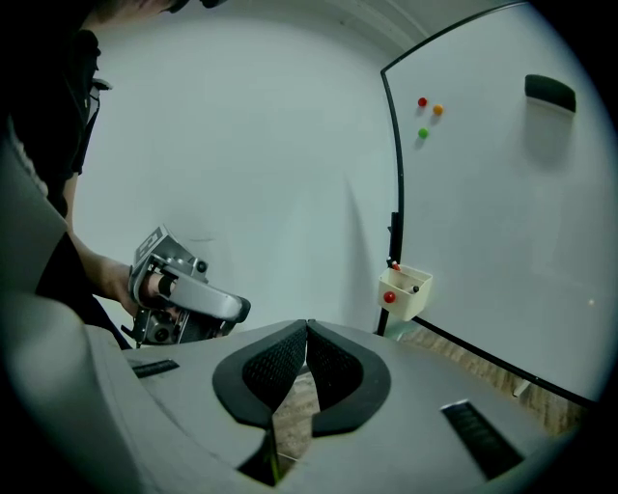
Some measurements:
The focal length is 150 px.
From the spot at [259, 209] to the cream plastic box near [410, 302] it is 25.9 inches.
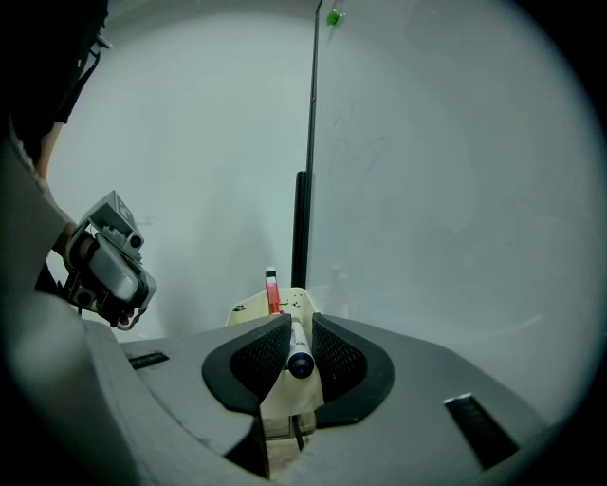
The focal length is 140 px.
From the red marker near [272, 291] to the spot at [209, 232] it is 20.6 inches.
